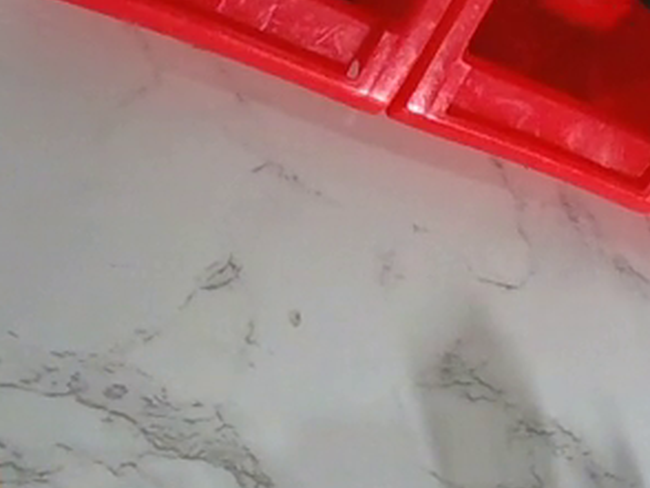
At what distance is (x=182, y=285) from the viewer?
0.25 meters

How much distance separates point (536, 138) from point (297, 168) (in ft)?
0.26

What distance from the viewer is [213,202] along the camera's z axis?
0.26 metres

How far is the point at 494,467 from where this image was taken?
29.3 centimetres

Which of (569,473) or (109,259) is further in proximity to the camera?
(569,473)

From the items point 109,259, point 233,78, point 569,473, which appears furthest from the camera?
point 569,473

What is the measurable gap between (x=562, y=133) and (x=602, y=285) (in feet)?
0.25

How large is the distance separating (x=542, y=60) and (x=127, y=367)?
195mm

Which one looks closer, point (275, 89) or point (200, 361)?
point (200, 361)

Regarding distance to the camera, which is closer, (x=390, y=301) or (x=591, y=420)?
(x=390, y=301)

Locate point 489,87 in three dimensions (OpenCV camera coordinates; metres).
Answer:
(0.052, -0.049, 0.267)

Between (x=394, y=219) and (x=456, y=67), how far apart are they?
0.196 ft

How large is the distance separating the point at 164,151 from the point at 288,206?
0.137ft

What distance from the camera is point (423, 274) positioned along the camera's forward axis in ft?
0.96

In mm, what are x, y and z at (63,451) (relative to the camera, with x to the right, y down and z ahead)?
(-66, 53, 231)

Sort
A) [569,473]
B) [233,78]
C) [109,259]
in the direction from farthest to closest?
[569,473]
[233,78]
[109,259]

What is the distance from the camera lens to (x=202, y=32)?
239mm

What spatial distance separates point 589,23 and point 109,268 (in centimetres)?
21.3

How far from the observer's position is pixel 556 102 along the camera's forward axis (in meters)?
0.28

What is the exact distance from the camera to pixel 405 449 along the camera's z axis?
27.8 centimetres

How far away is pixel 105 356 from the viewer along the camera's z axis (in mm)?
241

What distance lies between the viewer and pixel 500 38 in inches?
12.45

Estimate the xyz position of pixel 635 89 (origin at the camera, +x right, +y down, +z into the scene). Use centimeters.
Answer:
(12.1, -6.0, 32.5)
